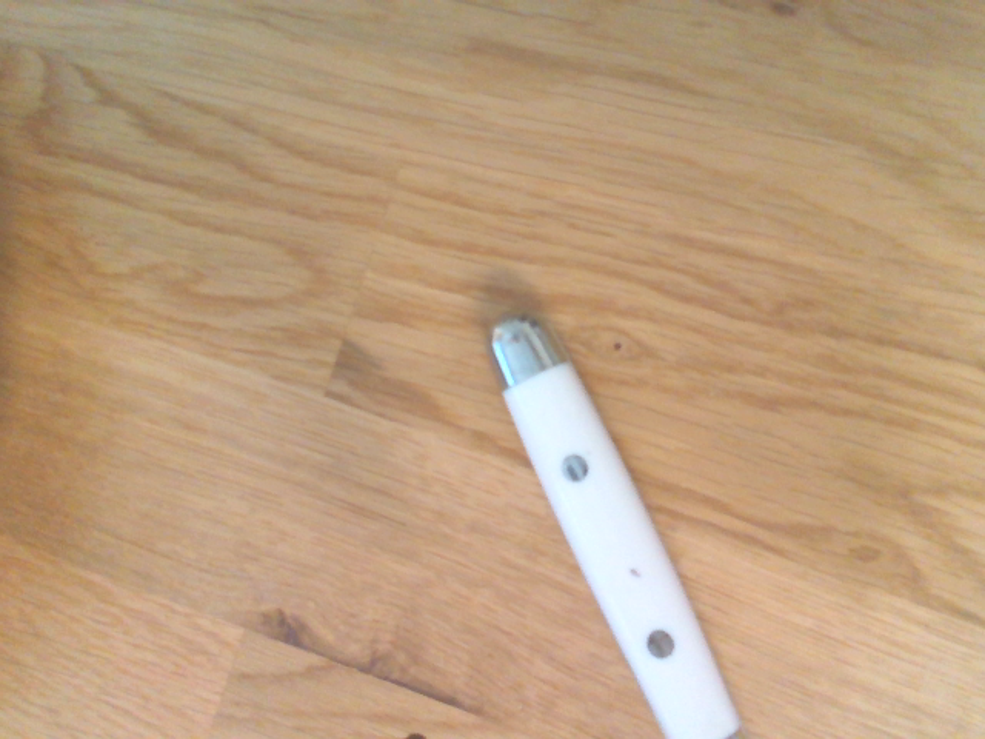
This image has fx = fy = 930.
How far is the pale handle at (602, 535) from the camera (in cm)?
18.6
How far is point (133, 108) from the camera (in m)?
0.21
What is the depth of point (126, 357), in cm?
20.6
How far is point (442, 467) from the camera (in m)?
0.20
